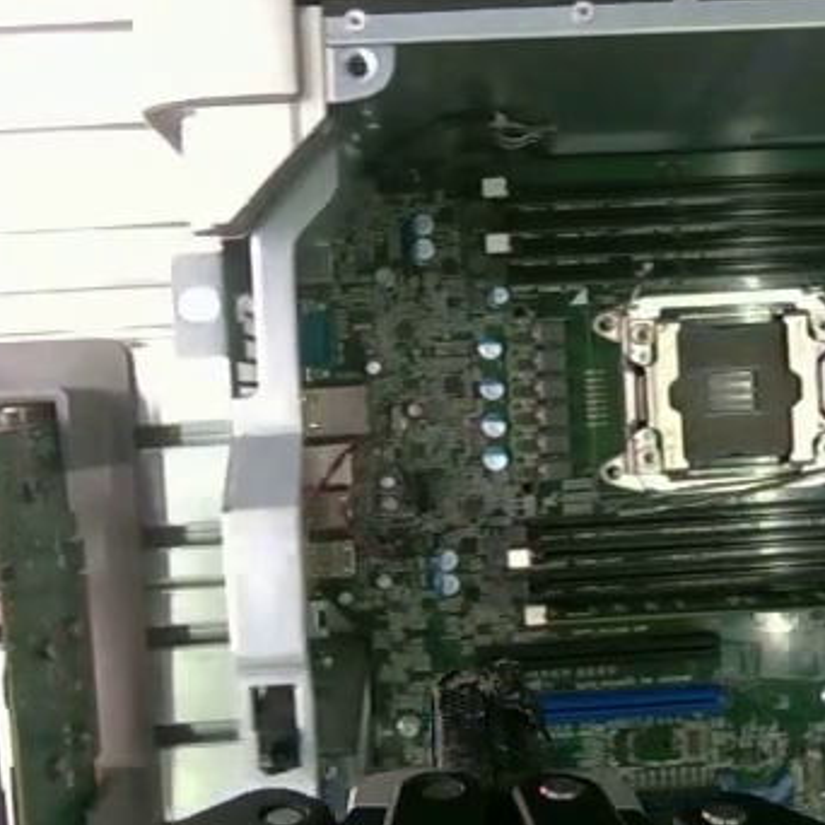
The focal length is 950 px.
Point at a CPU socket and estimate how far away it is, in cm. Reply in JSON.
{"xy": [734, 372], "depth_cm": 35.9}
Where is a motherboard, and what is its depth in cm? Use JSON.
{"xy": [708, 442], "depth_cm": 35.9}
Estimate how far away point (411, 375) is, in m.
0.36
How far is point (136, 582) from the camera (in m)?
0.37
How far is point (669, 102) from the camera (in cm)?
28.0
